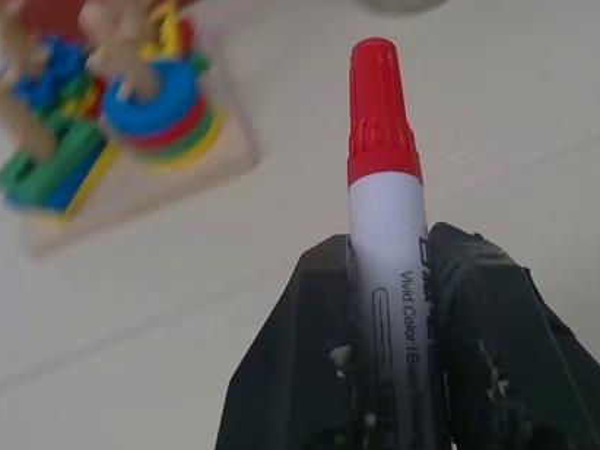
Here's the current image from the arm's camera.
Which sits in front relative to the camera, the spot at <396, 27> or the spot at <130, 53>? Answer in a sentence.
That's the spot at <130, 53>.
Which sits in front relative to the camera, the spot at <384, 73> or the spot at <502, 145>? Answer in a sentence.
That's the spot at <384, 73>.
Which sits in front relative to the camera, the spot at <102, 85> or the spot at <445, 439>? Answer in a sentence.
That's the spot at <445, 439>.
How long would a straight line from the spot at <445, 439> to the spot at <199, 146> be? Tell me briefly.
Somewhere around 258 mm.
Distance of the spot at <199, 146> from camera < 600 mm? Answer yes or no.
Yes.
